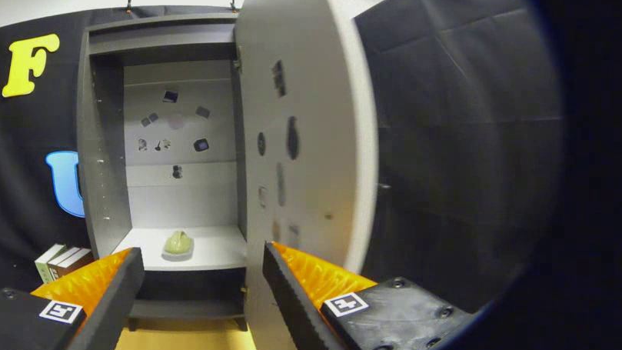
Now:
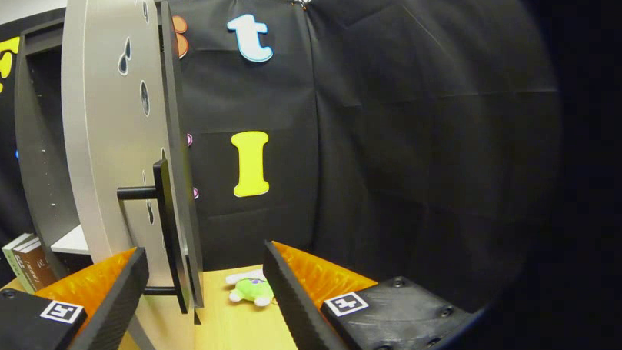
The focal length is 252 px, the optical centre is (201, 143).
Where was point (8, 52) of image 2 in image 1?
[42, 49]
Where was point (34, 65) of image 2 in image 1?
[95, 67]
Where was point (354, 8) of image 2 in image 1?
[388, 37]
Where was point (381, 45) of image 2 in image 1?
[412, 73]
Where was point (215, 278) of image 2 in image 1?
hidden
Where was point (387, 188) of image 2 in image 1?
[409, 202]
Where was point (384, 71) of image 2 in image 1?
[412, 97]
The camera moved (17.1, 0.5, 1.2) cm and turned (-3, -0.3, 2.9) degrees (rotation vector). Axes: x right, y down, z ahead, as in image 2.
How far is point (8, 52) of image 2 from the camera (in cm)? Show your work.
In image 1: (42, 49)
Lens distortion: too large to triangulate
Depth ≈ 77.0 cm
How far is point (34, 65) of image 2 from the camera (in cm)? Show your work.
In image 1: (95, 67)
Lens distortion: too large to triangulate
Depth ≈ 52.5 cm
